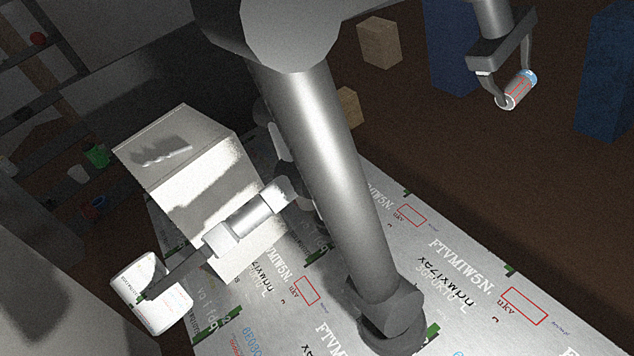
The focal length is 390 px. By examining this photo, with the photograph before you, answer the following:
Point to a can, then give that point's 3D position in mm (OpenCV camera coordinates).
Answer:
[139, 301], at (-261, 181, 566)

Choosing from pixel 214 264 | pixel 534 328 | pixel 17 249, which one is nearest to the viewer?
pixel 534 328

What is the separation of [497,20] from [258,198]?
1.391 ft

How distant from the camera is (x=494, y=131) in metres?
1.95

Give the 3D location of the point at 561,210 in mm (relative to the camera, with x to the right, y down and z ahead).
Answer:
(965, 127, 1526)

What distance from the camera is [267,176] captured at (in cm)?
113.8

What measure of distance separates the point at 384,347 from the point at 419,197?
3.963 feet

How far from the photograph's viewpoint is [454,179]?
1.80 meters

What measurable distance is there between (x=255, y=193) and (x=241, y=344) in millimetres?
308

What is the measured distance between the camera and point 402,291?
0.58m

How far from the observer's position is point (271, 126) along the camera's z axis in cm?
67.3

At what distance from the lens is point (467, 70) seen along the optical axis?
83.81 inches

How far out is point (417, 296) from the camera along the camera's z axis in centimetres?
59.6

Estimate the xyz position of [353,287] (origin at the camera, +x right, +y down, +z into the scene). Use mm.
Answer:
(59, 176, 622)

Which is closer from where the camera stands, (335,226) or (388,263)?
(335,226)

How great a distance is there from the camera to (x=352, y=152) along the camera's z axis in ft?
1.32

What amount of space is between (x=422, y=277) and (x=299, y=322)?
0.26 metres

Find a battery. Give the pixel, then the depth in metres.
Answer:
(518, 87), 0.586 metres

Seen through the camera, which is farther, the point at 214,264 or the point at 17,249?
the point at 17,249
